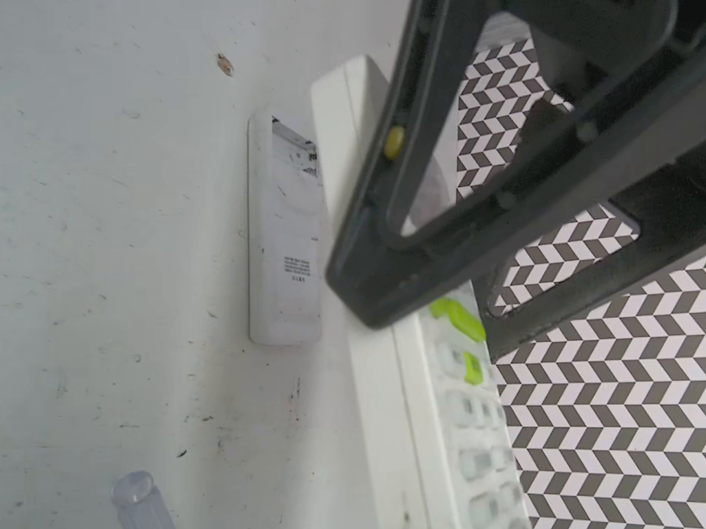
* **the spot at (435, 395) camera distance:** 7.2 cm
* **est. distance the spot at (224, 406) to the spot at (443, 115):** 24.2 cm
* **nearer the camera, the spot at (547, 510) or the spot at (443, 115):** the spot at (443, 115)
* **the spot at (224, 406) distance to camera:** 28.5 cm
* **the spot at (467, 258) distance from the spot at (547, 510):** 51.1 cm
